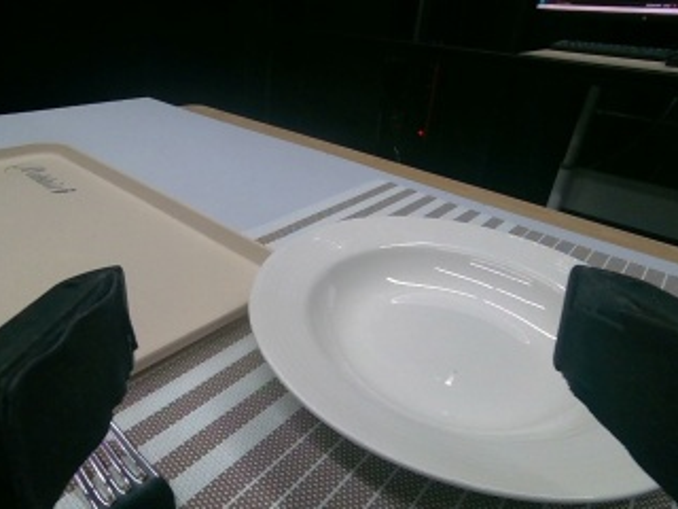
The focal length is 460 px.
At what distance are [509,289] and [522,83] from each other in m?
1.520

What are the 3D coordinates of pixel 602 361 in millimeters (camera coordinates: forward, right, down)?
(78, 43, 17)

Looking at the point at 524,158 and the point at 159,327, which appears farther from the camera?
the point at 524,158

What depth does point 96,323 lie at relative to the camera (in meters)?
0.071

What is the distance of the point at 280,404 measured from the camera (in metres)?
0.215

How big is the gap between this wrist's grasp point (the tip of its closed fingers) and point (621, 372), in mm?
59

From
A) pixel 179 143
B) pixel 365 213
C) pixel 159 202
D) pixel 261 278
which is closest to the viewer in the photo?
pixel 261 278

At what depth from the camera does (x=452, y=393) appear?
0.730 feet

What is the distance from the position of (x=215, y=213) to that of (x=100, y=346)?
0.330 metres

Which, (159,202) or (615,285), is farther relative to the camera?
(159,202)

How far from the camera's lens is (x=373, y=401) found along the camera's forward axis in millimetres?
189

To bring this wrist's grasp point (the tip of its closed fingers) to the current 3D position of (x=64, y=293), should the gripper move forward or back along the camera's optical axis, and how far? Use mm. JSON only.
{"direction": "back", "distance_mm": 41}

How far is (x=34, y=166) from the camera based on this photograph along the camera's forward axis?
0.438 metres

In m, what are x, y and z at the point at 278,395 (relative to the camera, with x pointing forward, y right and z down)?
(0.219, -0.029, 0.068)

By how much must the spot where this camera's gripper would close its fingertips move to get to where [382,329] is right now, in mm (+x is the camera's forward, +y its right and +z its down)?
(146, 24, 33)

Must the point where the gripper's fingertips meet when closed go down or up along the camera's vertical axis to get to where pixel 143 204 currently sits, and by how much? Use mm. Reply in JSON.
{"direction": "up", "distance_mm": 52}

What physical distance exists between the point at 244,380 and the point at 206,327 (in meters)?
0.035

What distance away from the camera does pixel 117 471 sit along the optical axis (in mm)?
173

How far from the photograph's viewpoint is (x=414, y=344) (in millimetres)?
252

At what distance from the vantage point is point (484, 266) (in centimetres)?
30.0

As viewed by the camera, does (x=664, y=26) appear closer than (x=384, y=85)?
Yes

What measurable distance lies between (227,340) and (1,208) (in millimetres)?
253

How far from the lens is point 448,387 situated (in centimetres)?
22.6

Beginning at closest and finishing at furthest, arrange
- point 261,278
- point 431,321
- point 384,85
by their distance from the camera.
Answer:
point 261,278, point 431,321, point 384,85

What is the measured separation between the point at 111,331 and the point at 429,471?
116 mm

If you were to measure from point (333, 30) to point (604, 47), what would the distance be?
782 millimetres

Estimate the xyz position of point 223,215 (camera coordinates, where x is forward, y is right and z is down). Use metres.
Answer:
(0.390, -0.100, -0.034)
